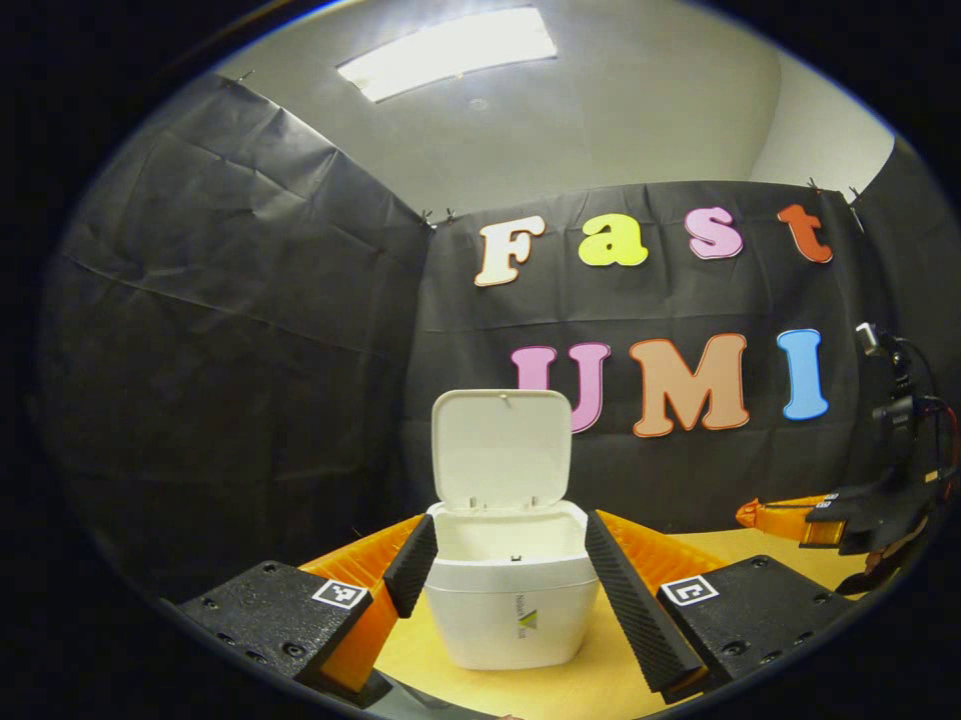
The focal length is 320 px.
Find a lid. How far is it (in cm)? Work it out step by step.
Location: (500, 428)
Endpoints: (433, 450), (570, 447)
Size in pixels = √((570 - 433)² + (450 - 447)²) = 137 px
Real size ≈ 19.7 cm
Depth = focal length · real size / size in pixels = 320 · 19.7 / 137 = 46.0 cm
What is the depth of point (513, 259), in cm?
107.2
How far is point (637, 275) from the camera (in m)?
0.888
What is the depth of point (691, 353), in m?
0.789
